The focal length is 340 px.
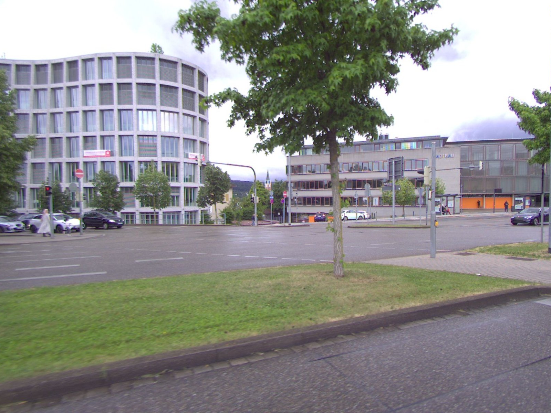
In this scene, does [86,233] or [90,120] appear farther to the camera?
[90,120]

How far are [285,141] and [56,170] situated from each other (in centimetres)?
5663

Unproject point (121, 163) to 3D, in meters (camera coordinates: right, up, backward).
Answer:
(-22.51, 6.07, -51.05)

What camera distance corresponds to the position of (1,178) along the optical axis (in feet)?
66.8

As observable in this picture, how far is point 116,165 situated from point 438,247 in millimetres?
48489

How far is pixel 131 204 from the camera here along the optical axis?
5113 cm

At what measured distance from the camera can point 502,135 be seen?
6707cm

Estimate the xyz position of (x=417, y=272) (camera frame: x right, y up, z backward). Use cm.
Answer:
(316, -140, -737)

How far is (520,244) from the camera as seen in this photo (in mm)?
11829

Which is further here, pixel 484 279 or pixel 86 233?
pixel 86 233

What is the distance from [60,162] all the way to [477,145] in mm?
75724

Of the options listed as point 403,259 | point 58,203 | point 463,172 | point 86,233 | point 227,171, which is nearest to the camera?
point 403,259

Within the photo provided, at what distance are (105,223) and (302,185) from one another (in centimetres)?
4604

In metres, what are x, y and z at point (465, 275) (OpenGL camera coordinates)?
(3.96, -1.38, -6.88)

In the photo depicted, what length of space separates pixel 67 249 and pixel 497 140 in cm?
7786

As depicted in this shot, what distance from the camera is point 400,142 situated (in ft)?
210

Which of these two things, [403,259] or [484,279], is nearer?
[484,279]

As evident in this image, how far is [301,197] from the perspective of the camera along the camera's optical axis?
233ft

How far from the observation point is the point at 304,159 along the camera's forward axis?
70257mm

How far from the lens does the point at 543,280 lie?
6.26 m

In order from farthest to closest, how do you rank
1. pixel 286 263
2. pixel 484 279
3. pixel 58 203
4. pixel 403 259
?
pixel 58 203 → pixel 403 259 → pixel 286 263 → pixel 484 279

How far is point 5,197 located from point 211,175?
50.9 ft

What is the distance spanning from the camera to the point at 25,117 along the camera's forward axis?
175ft
